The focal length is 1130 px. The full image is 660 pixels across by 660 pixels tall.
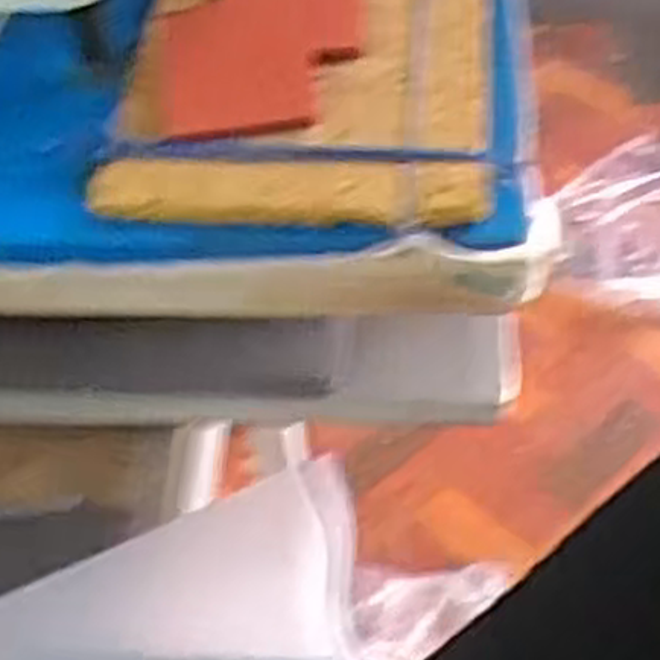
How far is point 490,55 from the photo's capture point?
1.945 feet

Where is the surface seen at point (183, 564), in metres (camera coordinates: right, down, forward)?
(-0.074, 0.117, 0.586)

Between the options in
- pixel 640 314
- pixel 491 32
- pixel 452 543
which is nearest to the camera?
pixel 491 32

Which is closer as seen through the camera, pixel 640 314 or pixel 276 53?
pixel 276 53

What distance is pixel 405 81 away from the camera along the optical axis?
1.908ft

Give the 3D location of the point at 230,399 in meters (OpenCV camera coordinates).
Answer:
(-0.057, 0.039, 0.661)

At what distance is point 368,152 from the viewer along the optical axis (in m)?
0.548

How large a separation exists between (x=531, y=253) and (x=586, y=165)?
64.94 inches

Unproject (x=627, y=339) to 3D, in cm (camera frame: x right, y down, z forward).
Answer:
(47.1, 1.4, 180.4)

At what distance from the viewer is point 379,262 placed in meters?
0.530

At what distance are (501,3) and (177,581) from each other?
0.357 m

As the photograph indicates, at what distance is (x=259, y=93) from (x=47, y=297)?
148mm

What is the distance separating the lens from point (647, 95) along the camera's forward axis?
2.316 metres

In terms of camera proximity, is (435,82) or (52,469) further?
(52,469)

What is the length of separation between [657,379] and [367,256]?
1334 mm

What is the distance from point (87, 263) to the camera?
21.75 inches

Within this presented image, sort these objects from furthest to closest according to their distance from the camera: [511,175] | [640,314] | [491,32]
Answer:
[640,314] > [491,32] > [511,175]

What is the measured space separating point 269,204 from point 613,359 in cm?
133.6

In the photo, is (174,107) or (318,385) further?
(318,385)

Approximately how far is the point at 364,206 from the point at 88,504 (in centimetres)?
30.1

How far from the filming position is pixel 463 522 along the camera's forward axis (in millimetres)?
1592

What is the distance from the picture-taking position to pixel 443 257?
52.6cm

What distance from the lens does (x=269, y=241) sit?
1.750ft
